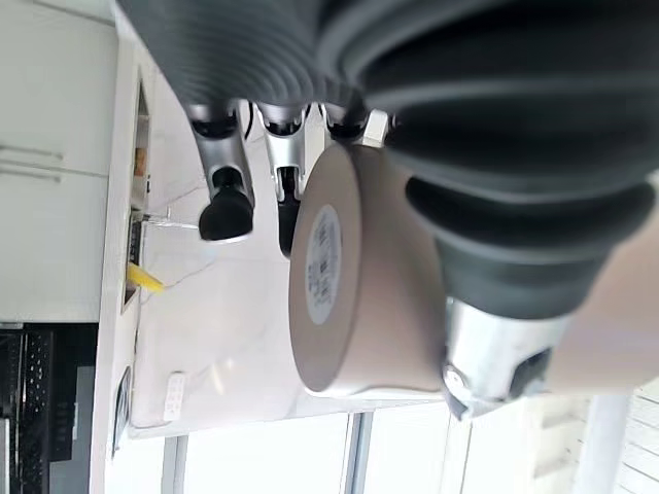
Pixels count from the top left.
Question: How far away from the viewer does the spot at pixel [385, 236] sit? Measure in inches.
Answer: 3.6 inches

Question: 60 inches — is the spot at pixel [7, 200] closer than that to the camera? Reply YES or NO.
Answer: YES

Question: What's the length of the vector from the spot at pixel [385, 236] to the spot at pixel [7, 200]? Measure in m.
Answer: 1.084 metres

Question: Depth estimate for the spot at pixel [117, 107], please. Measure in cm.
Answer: 82.7 centimetres

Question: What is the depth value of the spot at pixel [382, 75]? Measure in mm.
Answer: 63 millimetres

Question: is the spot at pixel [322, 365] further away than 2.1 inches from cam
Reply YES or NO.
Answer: YES

